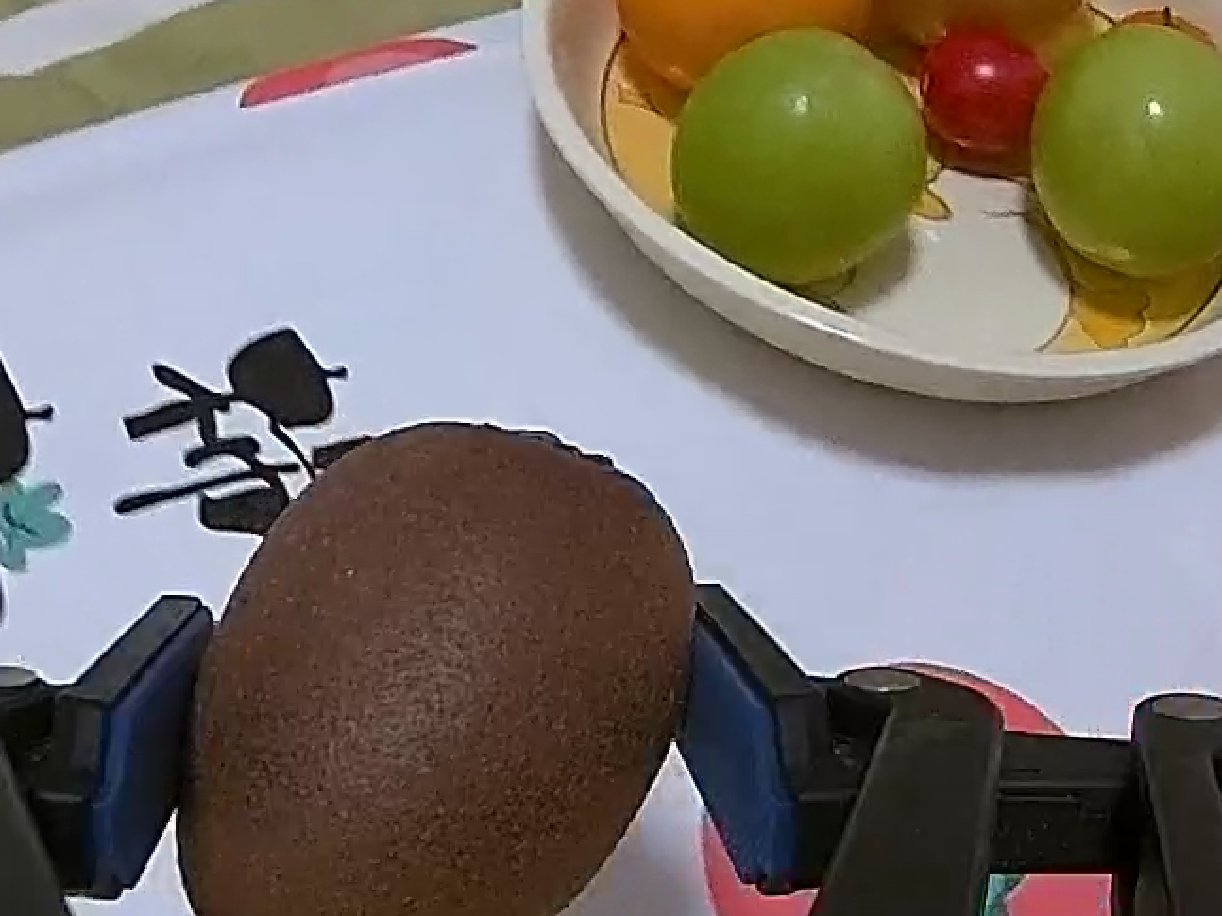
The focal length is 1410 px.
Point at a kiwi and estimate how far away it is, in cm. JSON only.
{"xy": [437, 703], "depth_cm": 12.0}
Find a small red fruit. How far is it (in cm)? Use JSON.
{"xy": [983, 80], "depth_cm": 30.6}
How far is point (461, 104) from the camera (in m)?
0.35
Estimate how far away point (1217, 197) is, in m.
0.27
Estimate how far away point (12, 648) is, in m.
0.25
